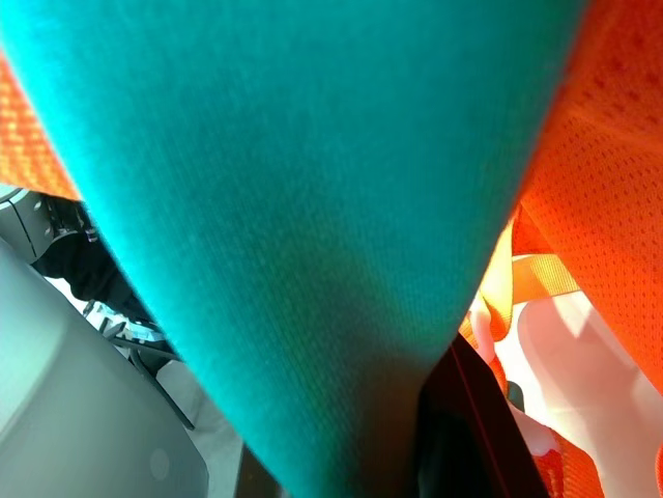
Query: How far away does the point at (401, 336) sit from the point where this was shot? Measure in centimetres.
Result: It's about 5.7 cm away.
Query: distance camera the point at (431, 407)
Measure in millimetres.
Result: Approximately 61 mm.
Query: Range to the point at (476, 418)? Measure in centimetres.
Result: The depth is 6.1 cm.
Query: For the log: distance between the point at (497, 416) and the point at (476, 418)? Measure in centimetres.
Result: Best guess: 0.4 cm.
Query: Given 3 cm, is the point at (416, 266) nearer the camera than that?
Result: no
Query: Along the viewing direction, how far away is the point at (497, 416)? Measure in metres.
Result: 0.063 m from the camera.
